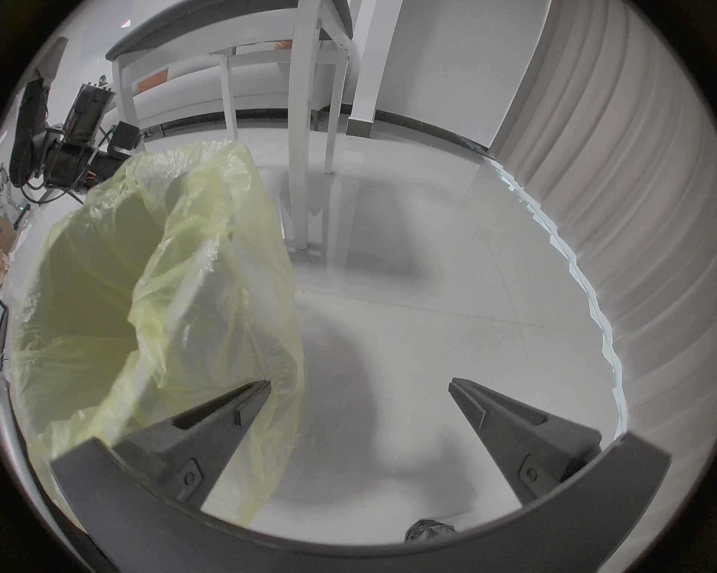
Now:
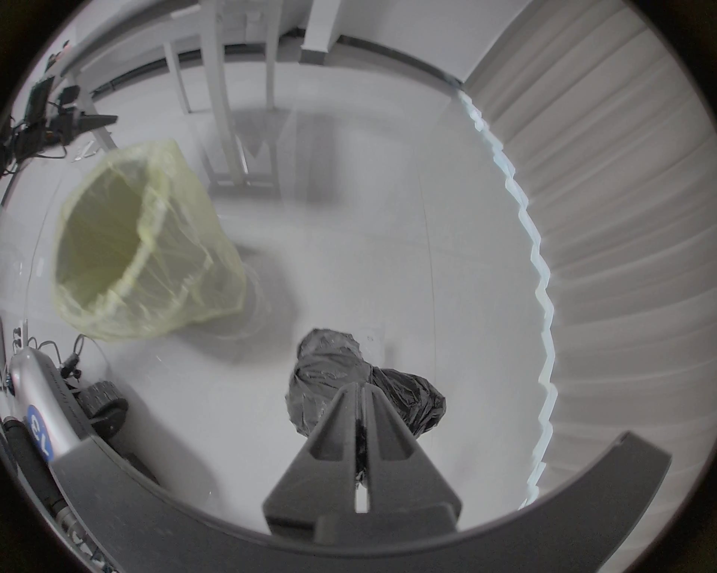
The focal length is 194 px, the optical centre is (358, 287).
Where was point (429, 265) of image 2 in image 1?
[521, 343]
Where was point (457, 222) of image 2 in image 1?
[532, 290]
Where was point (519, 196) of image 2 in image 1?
[567, 251]
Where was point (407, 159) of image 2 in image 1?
[471, 226]
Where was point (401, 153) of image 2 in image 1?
[464, 221]
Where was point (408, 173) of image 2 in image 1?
[477, 240]
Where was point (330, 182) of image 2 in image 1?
[406, 252]
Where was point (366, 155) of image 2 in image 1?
[434, 223]
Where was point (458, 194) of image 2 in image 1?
[523, 259]
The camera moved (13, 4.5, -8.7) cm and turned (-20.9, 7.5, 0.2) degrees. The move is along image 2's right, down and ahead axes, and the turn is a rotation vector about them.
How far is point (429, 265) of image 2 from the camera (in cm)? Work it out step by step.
Match in image 1: (521, 343)
Lens distortion: too large to triangulate
Estimated depth ~ 50.4 cm
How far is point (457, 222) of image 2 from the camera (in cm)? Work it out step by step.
Match in image 1: (532, 290)
Lens distortion: too large to triangulate
Estimated depth ~ 58.3 cm
